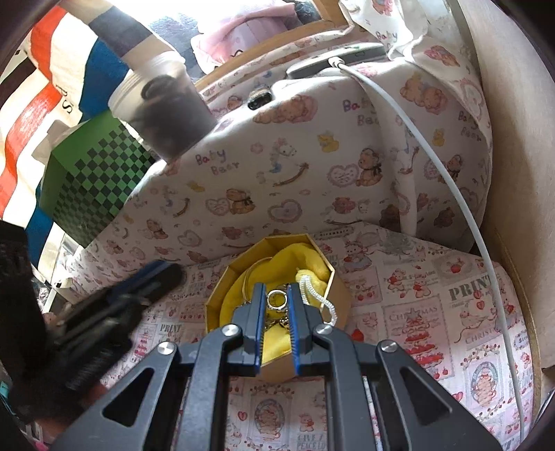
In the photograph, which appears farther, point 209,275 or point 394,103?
point 209,275

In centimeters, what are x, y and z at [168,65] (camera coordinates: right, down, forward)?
(-10.2, -15.9, 13.4)

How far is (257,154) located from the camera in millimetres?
165

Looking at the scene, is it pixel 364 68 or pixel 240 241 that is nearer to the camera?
pixel 364 68

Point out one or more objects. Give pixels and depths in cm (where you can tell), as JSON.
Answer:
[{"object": "silver ring", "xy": [276, 299]}, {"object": "green checkered box", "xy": [94, 180]}, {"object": "teddy-bear print cushion", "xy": [312, 173], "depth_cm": 17.7}, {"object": "gold octagonal jewelry box", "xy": [342, 295], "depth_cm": 14.1}, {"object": "white cable", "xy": [430, 153]}]

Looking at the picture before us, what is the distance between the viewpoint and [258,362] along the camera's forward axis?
0.216 ft

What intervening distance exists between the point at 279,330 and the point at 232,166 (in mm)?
141

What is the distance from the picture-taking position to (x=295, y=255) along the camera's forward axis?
0.585ft

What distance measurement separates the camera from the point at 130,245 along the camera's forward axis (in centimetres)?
29.0

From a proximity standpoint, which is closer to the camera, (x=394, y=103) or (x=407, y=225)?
(x=394, y=103)

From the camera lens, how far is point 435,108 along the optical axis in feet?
0.37

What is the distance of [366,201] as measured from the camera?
199 mm

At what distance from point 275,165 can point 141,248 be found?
0.26 m

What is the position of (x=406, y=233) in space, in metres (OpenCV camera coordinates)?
(0.133, -0.001, 0.188)

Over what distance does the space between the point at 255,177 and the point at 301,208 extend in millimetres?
61

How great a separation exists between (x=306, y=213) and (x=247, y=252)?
7.2 cm

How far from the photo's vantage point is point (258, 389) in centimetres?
14.3

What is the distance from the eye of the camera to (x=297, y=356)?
7.0 cm
